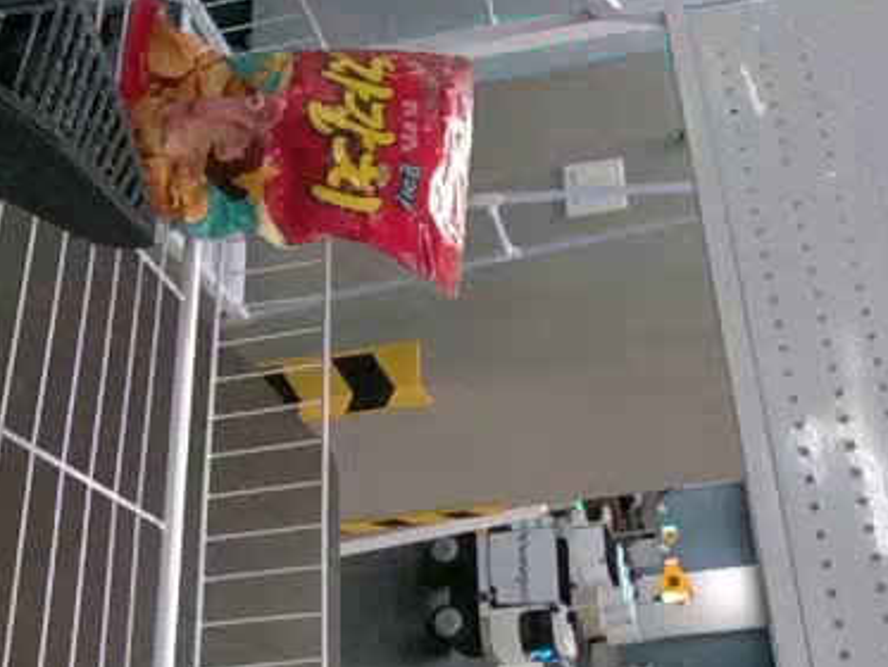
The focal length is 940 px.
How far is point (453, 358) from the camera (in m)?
1.770
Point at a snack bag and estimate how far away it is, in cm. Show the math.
Location: (286, 148)
Edges: (275, 245), (314, 53)
Size in the image = sqrt((314 - 275)^2 + (245 - 53)^2) = 196 px
Actual size: about 12.0 cm
Distance from the camera = focal length * actual size / size in the image = 940 * 12.0 / 196 = 57.6 cm
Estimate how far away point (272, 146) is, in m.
0.555
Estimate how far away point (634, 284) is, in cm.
174.6
